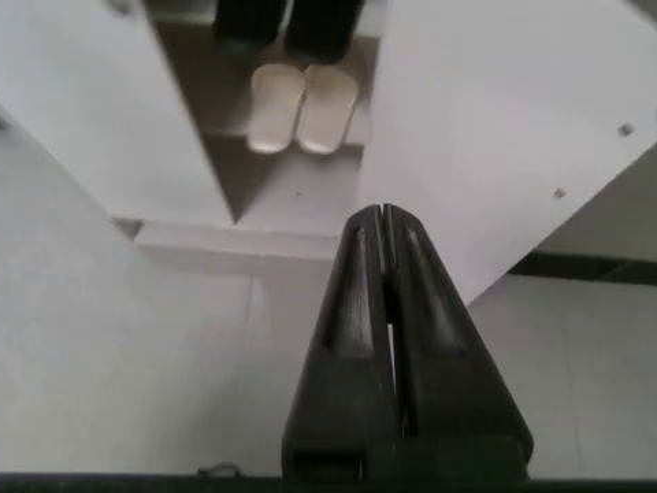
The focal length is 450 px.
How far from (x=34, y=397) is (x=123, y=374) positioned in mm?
185

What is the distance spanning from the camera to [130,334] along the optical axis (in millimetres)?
996

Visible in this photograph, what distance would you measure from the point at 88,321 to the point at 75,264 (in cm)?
14.3

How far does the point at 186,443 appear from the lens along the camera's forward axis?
3.075ft

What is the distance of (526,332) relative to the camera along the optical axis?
3.249 feet

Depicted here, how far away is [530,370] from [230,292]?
0.689 metres

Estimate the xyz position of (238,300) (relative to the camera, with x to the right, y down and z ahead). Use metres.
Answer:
(-0.202, 0.122, 1.020)

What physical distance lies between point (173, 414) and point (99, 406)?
15.7 centimetres

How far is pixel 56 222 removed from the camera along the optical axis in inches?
43.29

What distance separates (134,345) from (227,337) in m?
0.200

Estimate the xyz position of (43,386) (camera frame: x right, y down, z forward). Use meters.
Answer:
(-0.602, 0.297, 0.969)

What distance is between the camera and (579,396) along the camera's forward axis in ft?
3.087

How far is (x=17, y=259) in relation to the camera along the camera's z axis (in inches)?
41.94

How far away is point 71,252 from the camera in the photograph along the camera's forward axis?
107.1 cm

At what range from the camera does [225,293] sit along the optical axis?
3.360 feet

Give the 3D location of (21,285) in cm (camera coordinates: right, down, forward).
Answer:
(-69.6, 8.8, 104.2)

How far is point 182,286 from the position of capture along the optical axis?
102.8 cm

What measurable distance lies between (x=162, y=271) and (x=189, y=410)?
0.310 m
